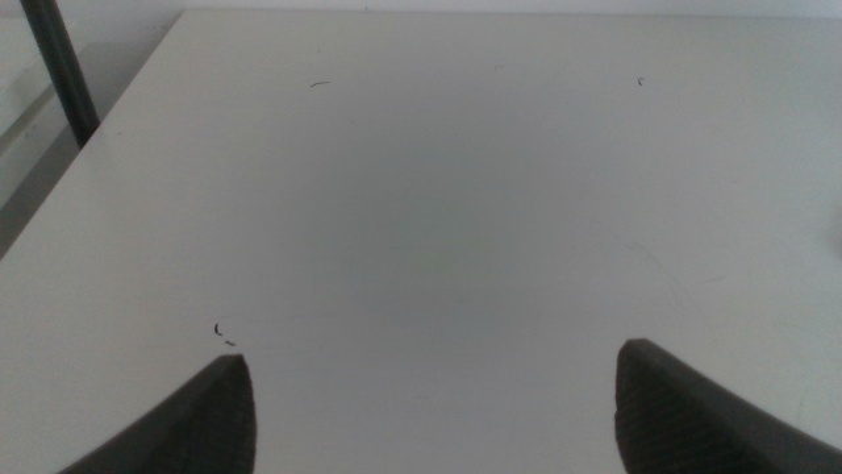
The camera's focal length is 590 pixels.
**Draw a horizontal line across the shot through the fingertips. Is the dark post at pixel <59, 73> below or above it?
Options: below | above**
above

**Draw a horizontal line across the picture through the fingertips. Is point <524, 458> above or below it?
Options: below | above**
below

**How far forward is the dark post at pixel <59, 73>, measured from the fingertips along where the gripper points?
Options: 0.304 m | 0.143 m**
0.304 m

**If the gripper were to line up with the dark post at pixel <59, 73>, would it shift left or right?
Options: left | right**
left

